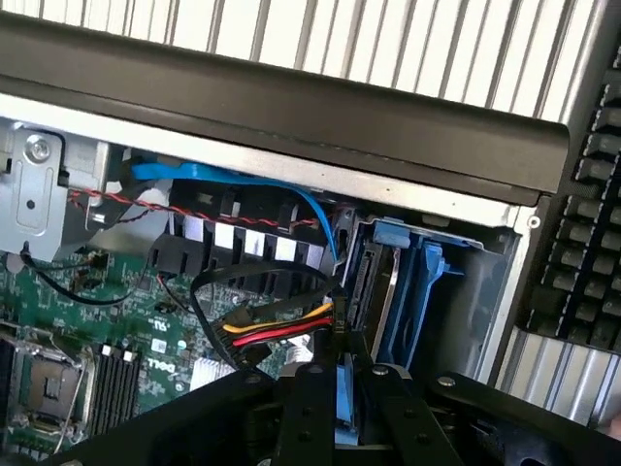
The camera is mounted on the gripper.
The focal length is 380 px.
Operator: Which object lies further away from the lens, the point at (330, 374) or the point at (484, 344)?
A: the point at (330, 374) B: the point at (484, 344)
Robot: B: the point at (484, 344)
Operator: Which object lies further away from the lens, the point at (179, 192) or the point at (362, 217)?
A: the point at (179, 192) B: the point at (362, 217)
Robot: A: the point at (179, 192)
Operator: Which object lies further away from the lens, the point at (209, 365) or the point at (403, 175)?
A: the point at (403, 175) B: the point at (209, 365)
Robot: B: the point at (209, 365)
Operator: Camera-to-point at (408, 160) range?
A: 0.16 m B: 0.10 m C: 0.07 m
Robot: A: 0.16 m
